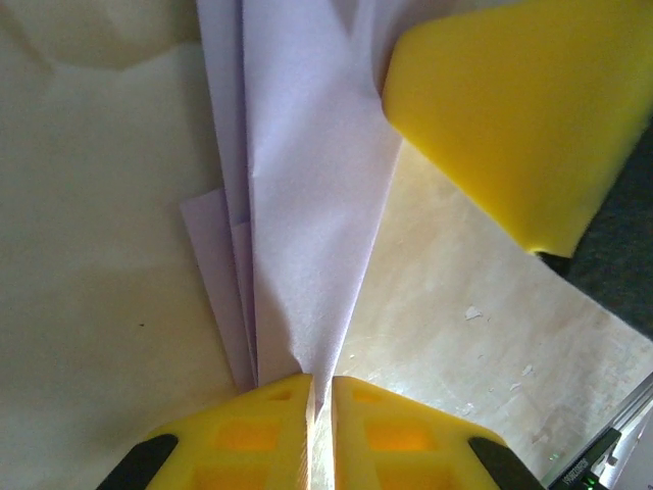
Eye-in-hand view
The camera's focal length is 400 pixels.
Prompt: please estimate depth for the paper plane at pixel (306, 204)
Measure in inches.
Response: 3.0 inches.

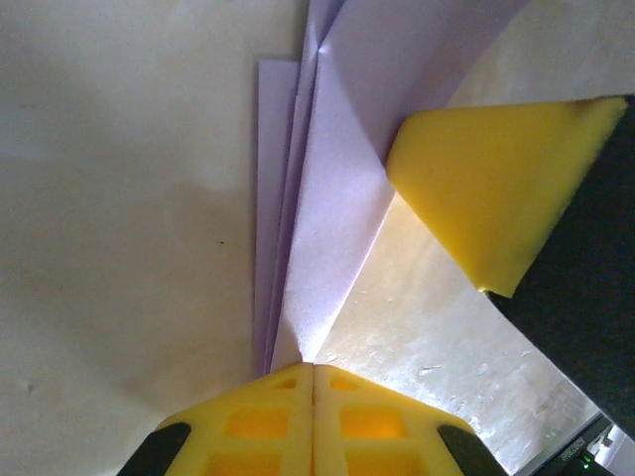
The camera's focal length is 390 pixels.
Prompt: please estimate depth for the paper at pixel (327, 228)
Measure in inches.
Response: 3.4 inches.

